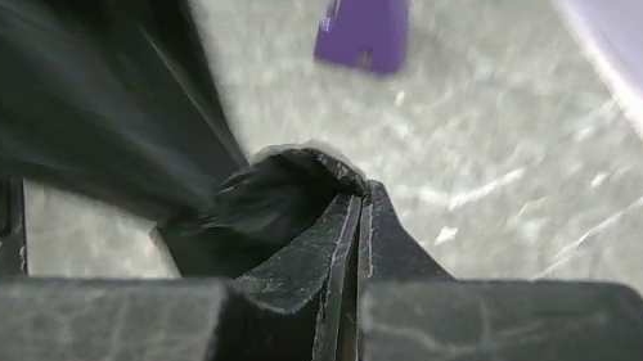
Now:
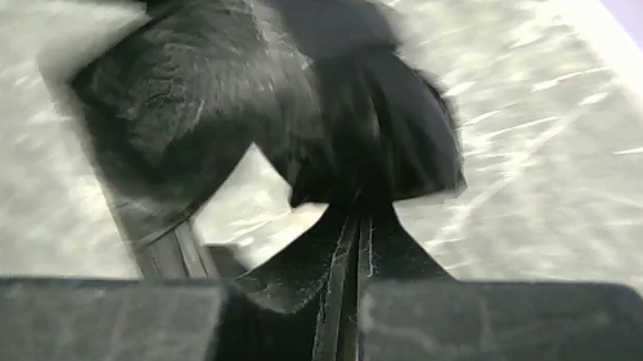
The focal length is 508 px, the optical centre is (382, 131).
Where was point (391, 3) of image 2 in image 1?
[456, 89]
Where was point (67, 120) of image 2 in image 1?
hidden
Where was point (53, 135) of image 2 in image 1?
hidden
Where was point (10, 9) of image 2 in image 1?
hidden
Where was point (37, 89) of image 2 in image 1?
hidden
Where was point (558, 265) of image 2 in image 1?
hidden
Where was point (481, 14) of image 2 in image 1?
[542, 106]
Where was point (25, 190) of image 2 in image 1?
[121, 227]
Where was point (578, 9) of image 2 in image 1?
[636, 107]
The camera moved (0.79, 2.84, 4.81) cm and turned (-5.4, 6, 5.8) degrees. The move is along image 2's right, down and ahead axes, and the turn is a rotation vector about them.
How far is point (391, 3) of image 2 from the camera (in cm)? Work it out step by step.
Match in image 1: (456, 89)
Lens distortion: small
Without the rotation = (456, 89) rotated by (5.4, -6, -5.8) degrees = (396, 36)
Disparity in y = 36 - 3 = 33 px
Pixels from centre = 36 - 131 = -95 px
Depth = (focal length · move down - pixels from centre · move ahead) / disparity = (508 · 2.84 - (-95) · 4.81) / 33 = (1442.72 - (-456.95)) / 33 = 1899.67 / 33 = 57.6 cm
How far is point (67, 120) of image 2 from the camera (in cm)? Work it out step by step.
Match in image 1: hidden, so can't triangulate
Depth by eye ≈ 49.3 cm
